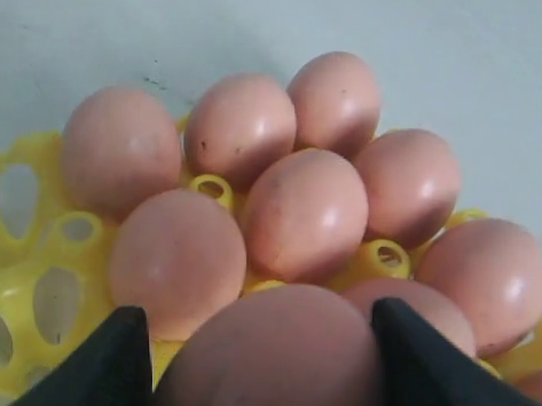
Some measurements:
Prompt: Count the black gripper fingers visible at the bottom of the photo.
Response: Two gripper fingers

Prompt: How far away from the viewer does the smooth oval brown egg located at (269, 392) sit in inches? No need to be exact.
Response: 4 inches

Prompt: From where the camera sits, does the spot at pixel (191, 93) lie nearer than the spot at pixel (253, 14)? Answer yes or no.
Response: Yes

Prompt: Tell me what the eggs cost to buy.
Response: Can't tell from the photo

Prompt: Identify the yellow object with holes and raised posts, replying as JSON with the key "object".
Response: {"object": "egg tray"}

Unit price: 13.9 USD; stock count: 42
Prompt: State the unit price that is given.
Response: The unit price is 13.9 USD.

Prompt: The spot at pixel (107, 82) or the spot at pixel (120, 150): which one is nearer the camera?
Response: The spot at pixel (120, 150)

